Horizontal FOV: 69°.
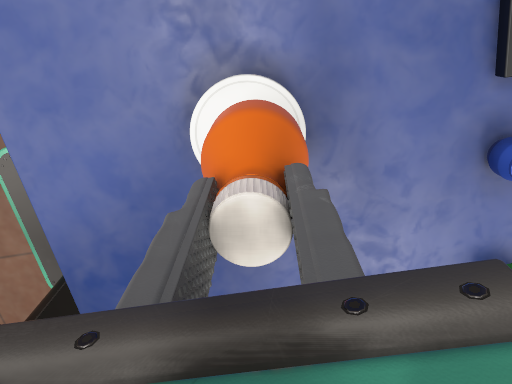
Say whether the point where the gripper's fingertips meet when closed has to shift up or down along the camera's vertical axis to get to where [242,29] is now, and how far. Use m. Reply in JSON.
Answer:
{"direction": "up", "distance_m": 0.161}

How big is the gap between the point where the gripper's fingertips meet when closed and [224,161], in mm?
21

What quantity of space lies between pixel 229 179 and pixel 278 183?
0.023 m

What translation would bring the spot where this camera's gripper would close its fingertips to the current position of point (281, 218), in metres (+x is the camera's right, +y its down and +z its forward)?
(0.011, 0.010, -0.041)

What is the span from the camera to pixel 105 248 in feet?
1.528

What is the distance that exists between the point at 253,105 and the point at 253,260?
10.4cm

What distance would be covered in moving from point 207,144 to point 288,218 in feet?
0.285

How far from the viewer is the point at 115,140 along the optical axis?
1.352ft

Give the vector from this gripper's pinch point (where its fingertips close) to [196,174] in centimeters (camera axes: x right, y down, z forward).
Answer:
(-6.7, -2.0, 24.0)

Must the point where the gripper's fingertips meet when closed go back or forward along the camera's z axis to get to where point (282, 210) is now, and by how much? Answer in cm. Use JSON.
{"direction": "back", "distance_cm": 4.3}

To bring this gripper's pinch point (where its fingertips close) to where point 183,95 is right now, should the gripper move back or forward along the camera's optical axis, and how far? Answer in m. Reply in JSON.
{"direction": "forward", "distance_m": 0.206}

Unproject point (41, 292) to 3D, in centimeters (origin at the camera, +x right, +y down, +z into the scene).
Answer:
(-88.2, 41.3, 153.0)

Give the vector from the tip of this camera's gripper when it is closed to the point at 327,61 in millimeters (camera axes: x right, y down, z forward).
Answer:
(74, -133, 191)

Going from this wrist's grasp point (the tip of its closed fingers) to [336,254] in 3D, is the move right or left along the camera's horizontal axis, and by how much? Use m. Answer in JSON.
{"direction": "right", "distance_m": 0.023}

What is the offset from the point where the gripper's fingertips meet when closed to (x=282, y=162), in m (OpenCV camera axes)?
(0.015, -0.015, 0.000)

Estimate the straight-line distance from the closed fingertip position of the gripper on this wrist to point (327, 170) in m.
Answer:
0.251

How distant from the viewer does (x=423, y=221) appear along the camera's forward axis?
0.444 m

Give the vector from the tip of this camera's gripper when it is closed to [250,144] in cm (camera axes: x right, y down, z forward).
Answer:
(-0.1, -2.4, 0.1)

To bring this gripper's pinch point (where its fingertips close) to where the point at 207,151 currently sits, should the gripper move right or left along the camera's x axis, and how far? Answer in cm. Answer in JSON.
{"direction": "left", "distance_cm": 2.6}

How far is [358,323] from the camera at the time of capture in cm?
6.3
